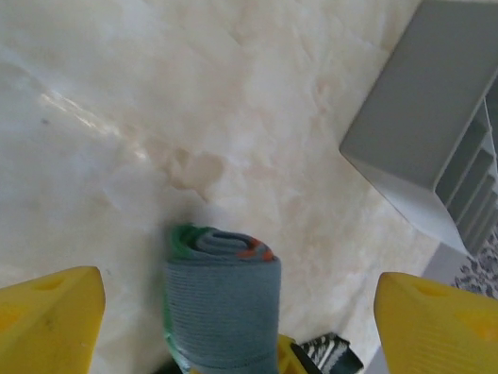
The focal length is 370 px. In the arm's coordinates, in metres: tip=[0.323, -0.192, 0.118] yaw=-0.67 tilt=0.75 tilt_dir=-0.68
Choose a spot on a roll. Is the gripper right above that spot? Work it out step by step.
Roll: at (223, 297)
Spot straight below the gripper: (78, 152)
Error right in the image ≈ 0.032 m
Error up in the image ≈ -0.063 m
Image right, in the arm's axes = (cos(yaw), sin(yaw)) = (cos(-0.67), sin(-0.67)) = (0.784, -0.621)
Image up, in the arm's axes = (-sin(yaw), cos(yaw)) = (0.621, 0.784)
Move = error right × image right + error up × image up = 0.032 × (0.784, -0.621) + (-0.063) × (0.621, 0.784) = (-0.014, -0.069) m
Goal = tip + move = (0.323, -0.192) + (-0.014, -0.069) = (0.309, -0.261) m
Distance to move = √((-0.014)² + (-0.069)²) = 0.070 m
Lined up (within 0.02 m)? 0.070 ≥ 0.02, so no
